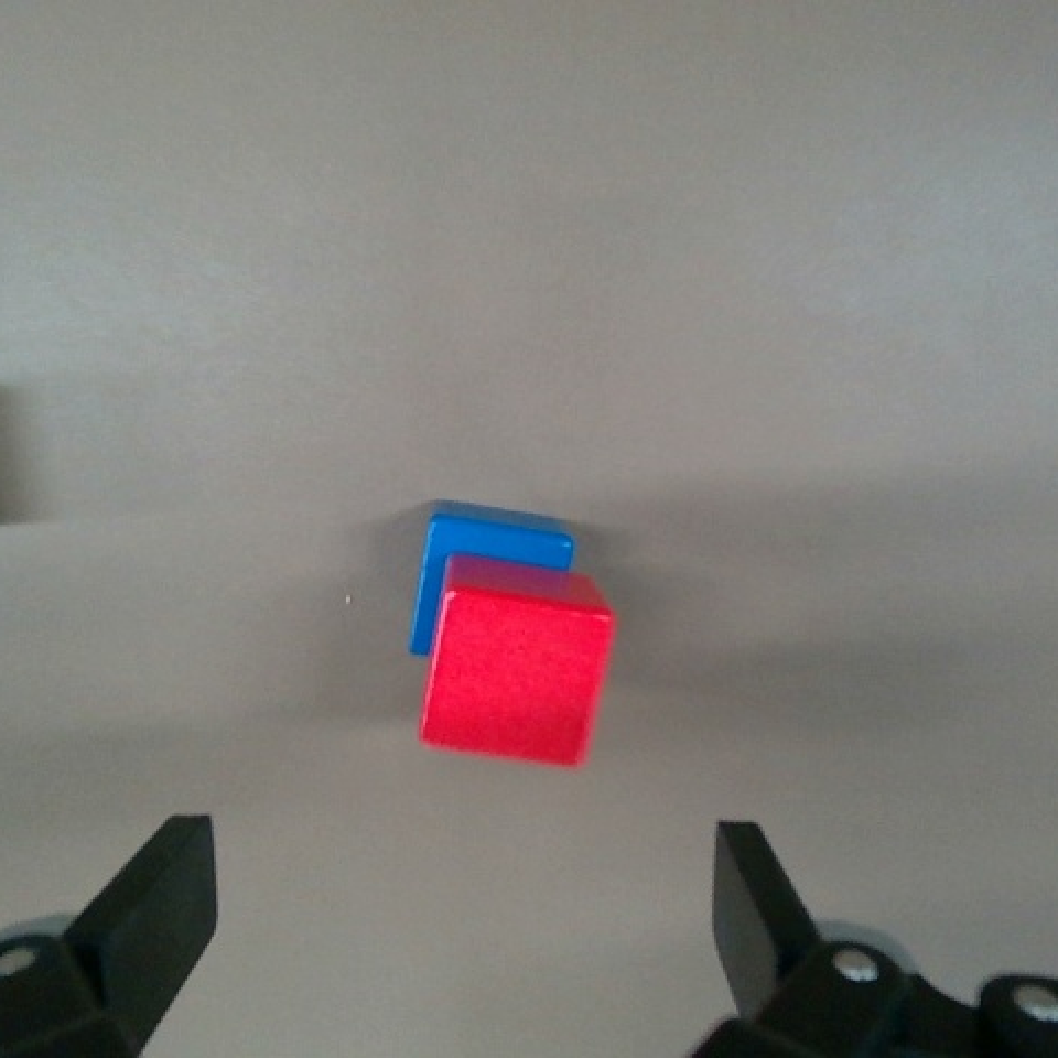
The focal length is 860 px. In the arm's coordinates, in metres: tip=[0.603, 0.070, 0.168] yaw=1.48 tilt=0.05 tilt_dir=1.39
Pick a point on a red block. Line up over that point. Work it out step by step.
Red block: pixel (516, 662)
Going straight down, the gripper lands at: (476, 717)
Error right in the picture: about 0.011 m
Error up in the picture: about 0.016 m
Picture right, in the arm's axes = (cos(yaw), sin(yaw)) = (cos(1.48), sin(1.48)) = (0.091, 0.996)
Picture up, in the arm's axes = (-sin(yaw), cos(yaw)) = (-0.996, 0.091)
Move = error right * picture right + error up * picture up = 0.011 * (0.091, 0.996) + 0.016 * (-0.996, 0.091) = (-0.015, 0.012) m
New position = tip + move = (0.603, 0.070) + (-0.015, 0.012) = (0.588, 0.082) m
Distance to move = sqrt((-0.015)^2 + 0.012^2) = 0.019 m
Lined up before the move (within 0.02 m)? 0.019 < 0.02, so yes
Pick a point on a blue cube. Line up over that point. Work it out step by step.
Blue cube: pixel (494, 536)
Going straight down, the gripper lands at: (476, 717)
Error right in the picture: about 0.006 m
Error up in the picture: about 0.043 m
Picture right, in the arm's axes = (cos(yaw), sin(yaw)) = (cos(1.48), sin(1.48)) = (0.091, 0.996)
Picture up, in the arm's axes = (-sin(yaw), cos(yaw)) = (-0.996, 0.091)
Move = error right * picture right + error up * picture up = 0.006 * (0.091, 0.996) + 0.043 * (-0.996, 0.091) = (-0.042, 0.010) m
New position = tip + move = (0.603, 0.070) + (-0.042, 0.010) = (0.561, 0.080) m
Distance to move = sqrt((-0.042)^2 + 0.010^2) = 0.043 m
Lined up before the move (within 0.02 m)? 0.043 >= 0.02, so no
